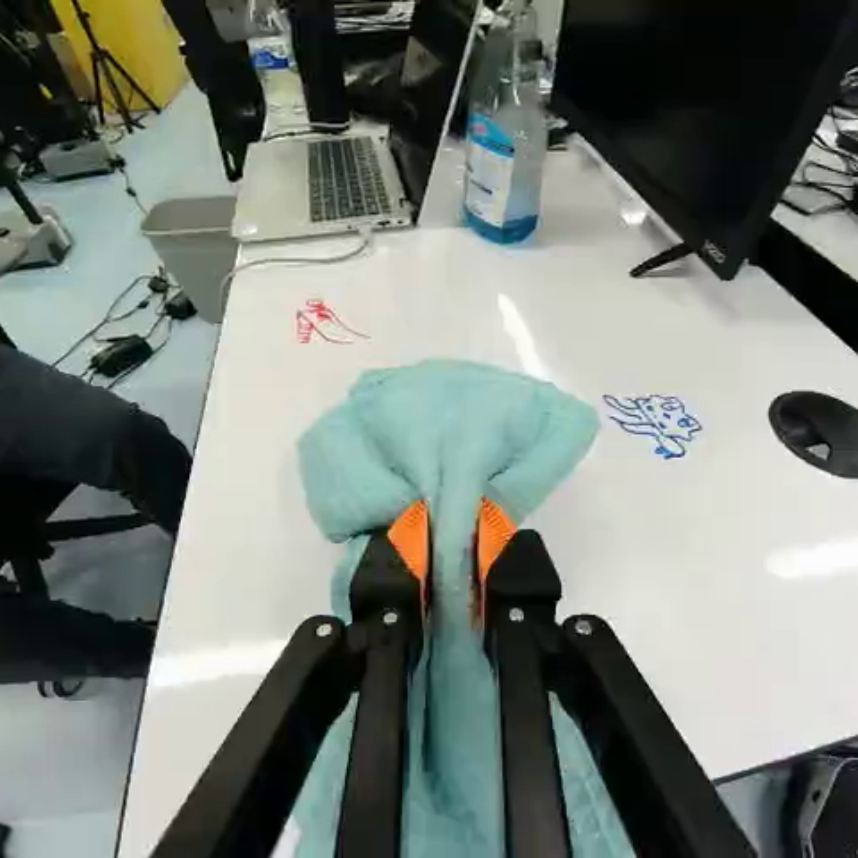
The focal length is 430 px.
Sorting the bottle near (504, 124) and the round black disc by pixel x in ascending order, which comes first, the round black disc or the bottle near (504, 124)?
The bottle.
Measuring distance in pixels from the image's bottom edge, which of the blue drawing near (653, 420) or the black monitor is closer?
The blue drawing.
If the round black disc rolls and bumps the bottle near (504, 124), does the bottle near (504, 124) get pushed right or left as the camera sees it?
Left.
Right or left: which direction should I push the black monitor to close its gap with the photo's centre line?
Left.
If the camera pans left, will the black monitor drift toward the middle of the frame?
No.
